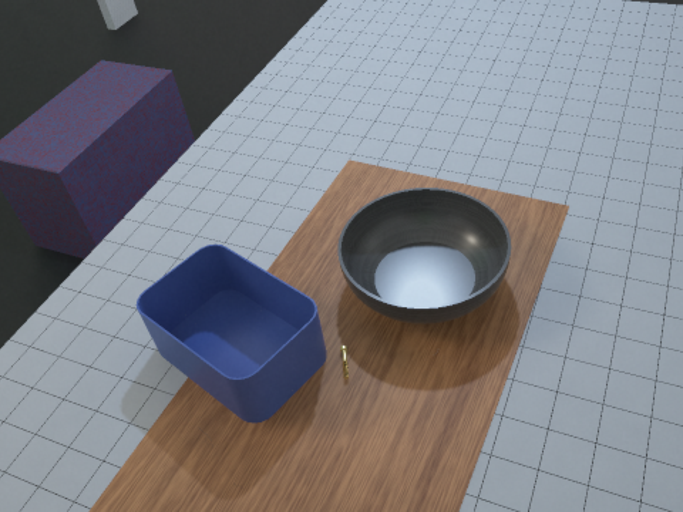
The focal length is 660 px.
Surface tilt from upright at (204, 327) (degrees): 90
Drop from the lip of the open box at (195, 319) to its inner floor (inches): 2.7
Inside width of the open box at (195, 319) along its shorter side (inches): 4.2
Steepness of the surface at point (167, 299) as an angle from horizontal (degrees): 90
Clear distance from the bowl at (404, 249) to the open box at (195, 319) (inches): 1.9
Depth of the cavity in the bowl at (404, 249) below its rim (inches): 2.1
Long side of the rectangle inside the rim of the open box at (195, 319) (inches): 6.3
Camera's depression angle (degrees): 45
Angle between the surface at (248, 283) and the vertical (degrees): 0
